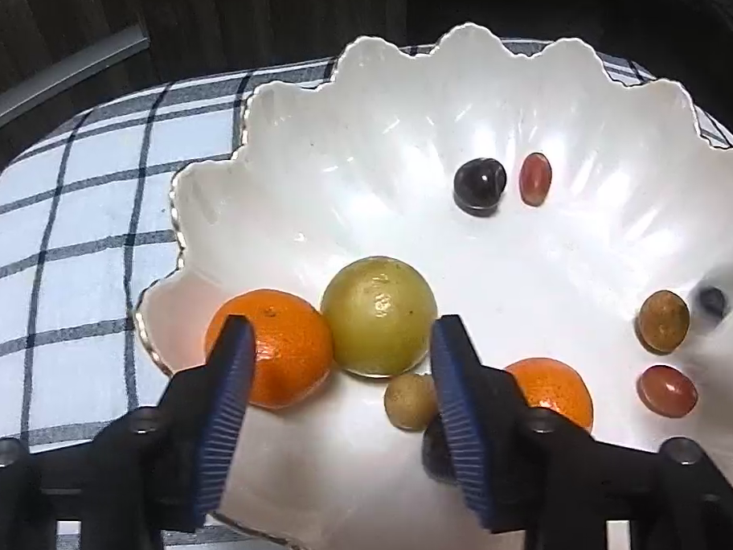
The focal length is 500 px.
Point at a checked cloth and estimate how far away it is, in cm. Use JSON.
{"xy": [24, 342], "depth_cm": 21.5}
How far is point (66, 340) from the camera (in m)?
0.217
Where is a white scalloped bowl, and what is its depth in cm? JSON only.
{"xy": [341, 172], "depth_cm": 25.5}
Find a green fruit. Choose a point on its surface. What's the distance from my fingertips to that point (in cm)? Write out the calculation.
Where the fingertips would meet: pixel (341, 330), depth ≈ 13.1 cm
Green fruit: pixel (377, 306), depth ≈ 17.8 cm
Ahead = object depth - fingertip depth = 17.8 - 13.1 = 4.7 cm
Right of the fingertips ≈ 1.3 cm
Down from the fingertips ≈ 0.3 cm
Distance = √(ahead² + right² + down²) = √(4.7² + 1.3² + 0.3²) = 4.9 cm
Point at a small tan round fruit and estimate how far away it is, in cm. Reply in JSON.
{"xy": [412, 393], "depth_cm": 17.7}
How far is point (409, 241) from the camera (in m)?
0.250
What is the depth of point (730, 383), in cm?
16.0
